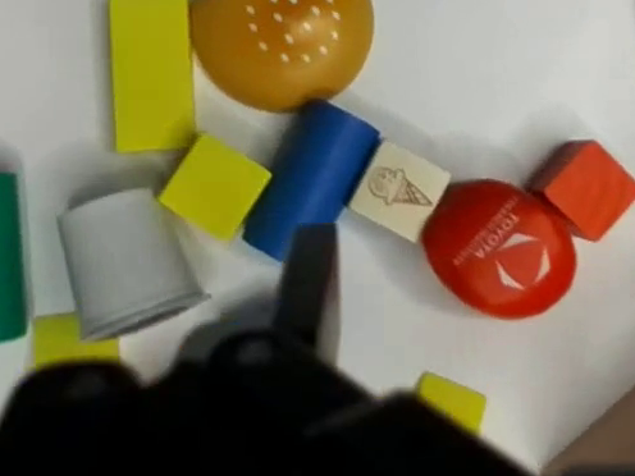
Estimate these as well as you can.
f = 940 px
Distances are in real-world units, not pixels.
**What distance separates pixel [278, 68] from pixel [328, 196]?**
Straight line: 54 mm.

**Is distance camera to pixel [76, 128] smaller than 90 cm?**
yes

